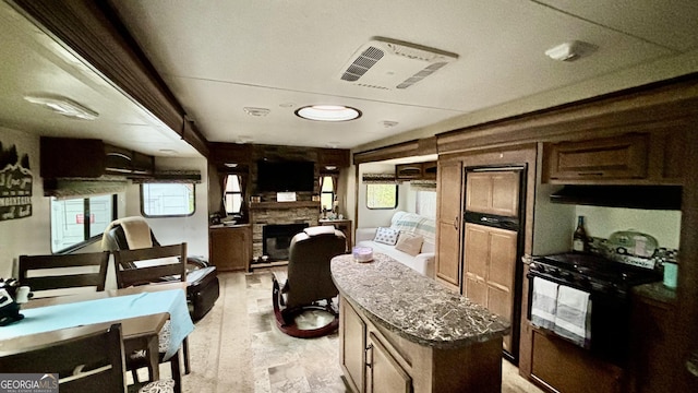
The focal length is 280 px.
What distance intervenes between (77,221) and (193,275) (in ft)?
5.33

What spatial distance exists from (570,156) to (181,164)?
5306 mm

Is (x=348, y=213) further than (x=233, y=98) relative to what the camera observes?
Yes

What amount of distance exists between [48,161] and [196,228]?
2.43 m

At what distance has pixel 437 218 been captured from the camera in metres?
3.46

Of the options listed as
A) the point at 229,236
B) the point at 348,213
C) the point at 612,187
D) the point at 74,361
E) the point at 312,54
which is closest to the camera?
the point at 74,361

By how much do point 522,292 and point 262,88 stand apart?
2716mm

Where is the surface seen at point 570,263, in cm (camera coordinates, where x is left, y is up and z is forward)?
(-170, -51, 214)

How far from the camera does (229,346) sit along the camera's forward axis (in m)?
2.90

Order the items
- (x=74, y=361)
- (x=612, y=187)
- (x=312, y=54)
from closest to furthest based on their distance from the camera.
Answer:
(x=74, y=361), (x=312, y=54), (x=612, y=187)

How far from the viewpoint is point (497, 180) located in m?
2.64

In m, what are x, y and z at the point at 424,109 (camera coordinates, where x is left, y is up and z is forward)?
(-0.71, 0.82, 2.64)

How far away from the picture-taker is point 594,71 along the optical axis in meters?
1.71

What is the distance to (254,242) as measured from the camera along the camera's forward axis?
5.47 meters

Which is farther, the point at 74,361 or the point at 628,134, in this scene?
the point at 628,134

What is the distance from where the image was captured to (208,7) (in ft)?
3.56

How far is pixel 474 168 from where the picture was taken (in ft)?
9.47

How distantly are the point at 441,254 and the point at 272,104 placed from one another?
253cm

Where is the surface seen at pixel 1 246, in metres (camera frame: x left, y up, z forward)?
(2.69, -0.38, 2.16)

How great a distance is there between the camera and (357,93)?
2.15m

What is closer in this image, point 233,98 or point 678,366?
point 678,366

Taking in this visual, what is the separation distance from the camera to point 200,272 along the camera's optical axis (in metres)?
3.79

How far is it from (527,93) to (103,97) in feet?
9.04
